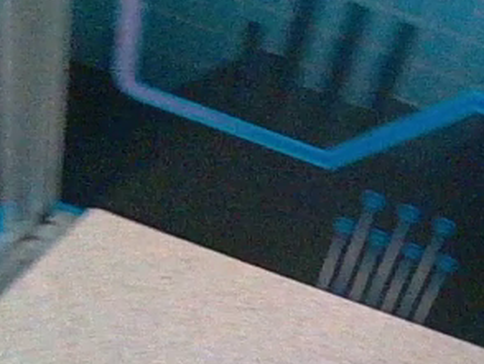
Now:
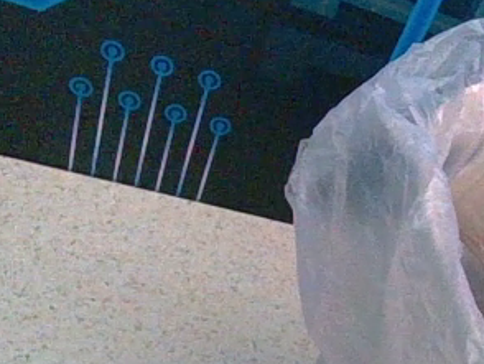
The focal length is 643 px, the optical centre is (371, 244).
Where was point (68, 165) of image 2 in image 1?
[323, 285]
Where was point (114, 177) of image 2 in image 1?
[357, 297]
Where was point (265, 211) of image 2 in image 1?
[470, 336]
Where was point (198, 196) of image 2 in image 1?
[421, 319]
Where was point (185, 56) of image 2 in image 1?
[427, 207]
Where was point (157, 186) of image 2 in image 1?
[390, 308]
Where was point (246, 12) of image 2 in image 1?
[481, 176]
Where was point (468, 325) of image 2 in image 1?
out of view
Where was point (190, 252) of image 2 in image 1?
out of view
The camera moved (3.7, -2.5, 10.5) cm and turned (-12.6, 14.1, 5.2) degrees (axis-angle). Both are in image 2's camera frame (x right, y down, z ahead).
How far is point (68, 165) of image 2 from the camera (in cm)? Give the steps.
Same point in image 1: (323, 285)
Lens distortion: small
With the camera's turn undone = (323, 285) rotated by (12.6, -14.1, -5.2) degrees = (153, 153)
Shift in x = 153 - 68 = 85 px
Pixels from centre = 153 - 371 = -218 px
Depth = (focal length × move right - pixels from centre × move ahead) / shift = (643 × 3.7 - (-218) × 10.5) / 85 = (2379.1 - (-2289)) / 85 = 4668.1 / 85 = 54.9 cm
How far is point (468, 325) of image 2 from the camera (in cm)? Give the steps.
Same point in image 1: out of view, so can't triangulate
Estimated depth ≈ 15.9 cm
